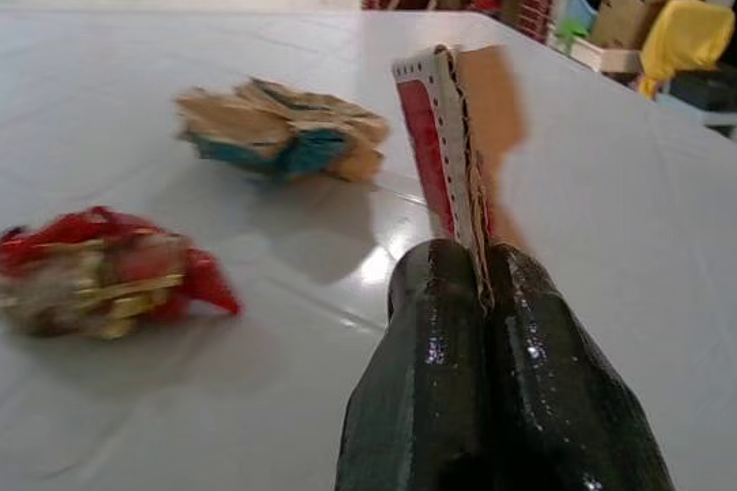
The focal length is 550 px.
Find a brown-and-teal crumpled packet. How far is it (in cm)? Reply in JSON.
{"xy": [279, 129], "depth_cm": 31.2}
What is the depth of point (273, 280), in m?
0.25
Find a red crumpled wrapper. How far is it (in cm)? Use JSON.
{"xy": [98, 282], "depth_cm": 20.5}
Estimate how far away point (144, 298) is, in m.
0.21
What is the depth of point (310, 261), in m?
0.27
